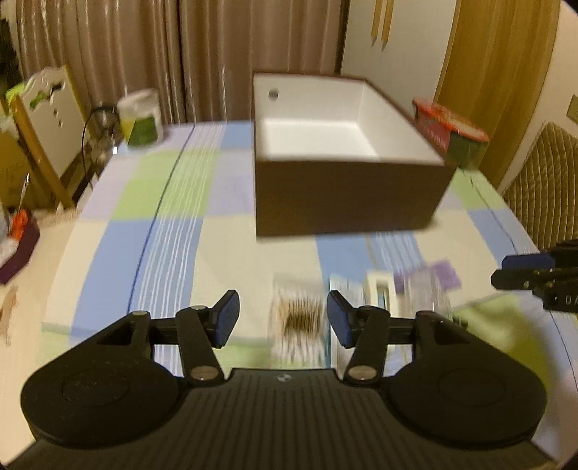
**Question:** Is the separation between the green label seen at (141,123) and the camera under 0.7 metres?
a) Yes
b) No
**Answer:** a)

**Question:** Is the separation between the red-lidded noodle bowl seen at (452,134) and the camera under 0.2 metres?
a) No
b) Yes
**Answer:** a)

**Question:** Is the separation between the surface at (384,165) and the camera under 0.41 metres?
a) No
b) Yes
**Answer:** b)

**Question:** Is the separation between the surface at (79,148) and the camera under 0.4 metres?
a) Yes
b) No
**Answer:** b)

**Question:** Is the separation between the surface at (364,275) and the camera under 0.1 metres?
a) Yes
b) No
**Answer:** b)

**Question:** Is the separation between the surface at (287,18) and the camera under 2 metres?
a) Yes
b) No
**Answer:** a)

